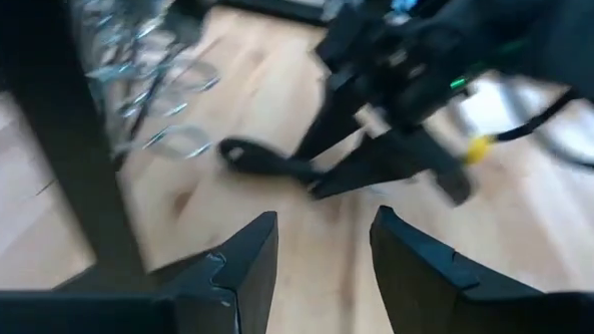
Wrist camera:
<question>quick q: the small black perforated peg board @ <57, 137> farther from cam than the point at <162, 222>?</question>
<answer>No</answer>
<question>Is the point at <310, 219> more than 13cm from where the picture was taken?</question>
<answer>Yes</answer>
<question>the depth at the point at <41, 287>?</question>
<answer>18.0cm</answer>
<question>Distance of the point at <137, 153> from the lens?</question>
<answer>27.4cm</answer>
